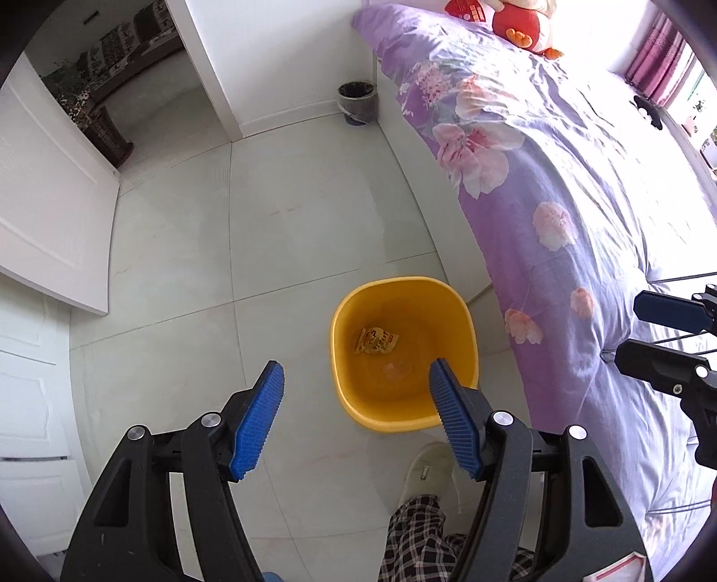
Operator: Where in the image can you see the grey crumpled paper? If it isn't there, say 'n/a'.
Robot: n/a
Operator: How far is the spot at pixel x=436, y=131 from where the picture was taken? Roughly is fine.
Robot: 466 millimeters
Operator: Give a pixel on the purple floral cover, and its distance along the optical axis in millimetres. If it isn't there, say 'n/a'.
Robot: x=583, y=215, 310 millimeters
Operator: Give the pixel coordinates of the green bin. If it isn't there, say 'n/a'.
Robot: n/a
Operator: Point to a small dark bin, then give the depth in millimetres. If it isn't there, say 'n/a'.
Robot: x=357, y=102, 879 millimeters
